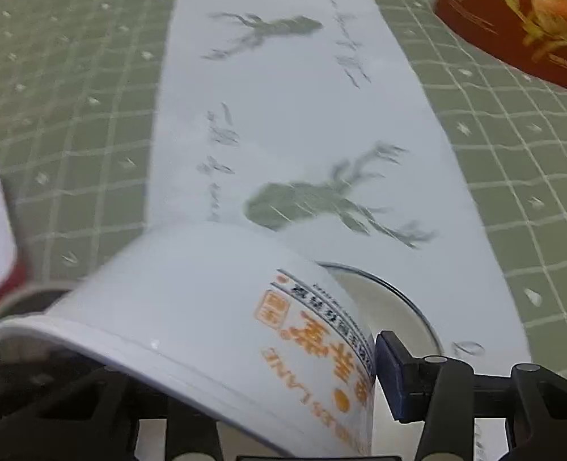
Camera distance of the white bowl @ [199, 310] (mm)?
100 millimeters
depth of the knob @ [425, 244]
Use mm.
not in frame
